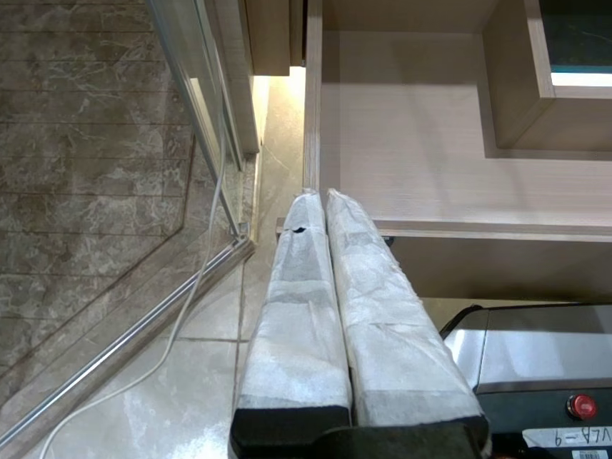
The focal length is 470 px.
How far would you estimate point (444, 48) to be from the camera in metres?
0.71

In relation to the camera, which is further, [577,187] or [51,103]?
[51,103]

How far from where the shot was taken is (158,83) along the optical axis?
3.195 ft

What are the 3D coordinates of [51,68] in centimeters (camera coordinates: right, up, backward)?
(-55.6, 34.8, -96.9)

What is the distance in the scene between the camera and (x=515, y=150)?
25.93 inches

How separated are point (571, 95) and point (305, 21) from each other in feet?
1.16

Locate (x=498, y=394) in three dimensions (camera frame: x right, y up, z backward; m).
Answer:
(0.224, -0.195, -0.561)

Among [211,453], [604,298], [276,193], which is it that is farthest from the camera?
[276,193]

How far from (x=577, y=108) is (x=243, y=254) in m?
0.55

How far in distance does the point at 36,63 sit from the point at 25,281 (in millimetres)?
499

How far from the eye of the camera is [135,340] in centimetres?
76.6

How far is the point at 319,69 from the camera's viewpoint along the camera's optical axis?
0.53m

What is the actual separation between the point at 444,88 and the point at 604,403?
454 millimetres

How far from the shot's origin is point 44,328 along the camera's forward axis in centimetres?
75.7

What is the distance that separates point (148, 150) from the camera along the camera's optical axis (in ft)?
3.00

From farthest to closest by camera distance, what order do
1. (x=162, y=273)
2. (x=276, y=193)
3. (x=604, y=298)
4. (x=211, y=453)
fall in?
(x=276, y=193) → (x=162, y=273) → (x=211, y=453) → (x=604, y=298)

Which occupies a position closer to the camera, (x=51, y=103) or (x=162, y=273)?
(x=162, y=273)

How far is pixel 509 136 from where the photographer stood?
633 mm

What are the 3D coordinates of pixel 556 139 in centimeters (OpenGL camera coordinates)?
(33.1, 12.0, -63.9)

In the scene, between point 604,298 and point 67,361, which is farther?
point 67,361

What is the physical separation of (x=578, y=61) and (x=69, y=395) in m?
0.98

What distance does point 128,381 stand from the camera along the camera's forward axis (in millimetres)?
757

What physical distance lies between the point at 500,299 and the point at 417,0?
430 mm
